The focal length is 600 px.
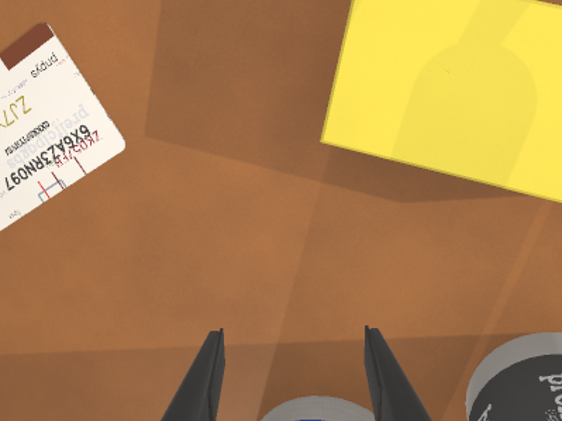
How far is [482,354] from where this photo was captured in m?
0.220

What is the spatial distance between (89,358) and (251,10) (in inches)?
6.26

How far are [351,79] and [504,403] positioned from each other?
4.38 inches

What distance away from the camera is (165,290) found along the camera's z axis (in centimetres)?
24.2

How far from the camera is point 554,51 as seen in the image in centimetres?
15.4

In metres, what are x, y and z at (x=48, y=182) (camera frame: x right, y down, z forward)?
(-0.090, -0.011, 0.239)

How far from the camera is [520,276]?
8.20 inches

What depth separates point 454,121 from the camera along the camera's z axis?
0.543ft

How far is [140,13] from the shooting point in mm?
211

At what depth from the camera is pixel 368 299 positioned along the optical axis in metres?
0.224

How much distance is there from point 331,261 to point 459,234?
0.047m

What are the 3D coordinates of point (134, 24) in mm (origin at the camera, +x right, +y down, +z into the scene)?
(-51, -65, 213)

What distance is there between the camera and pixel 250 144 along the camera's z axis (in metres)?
0.216
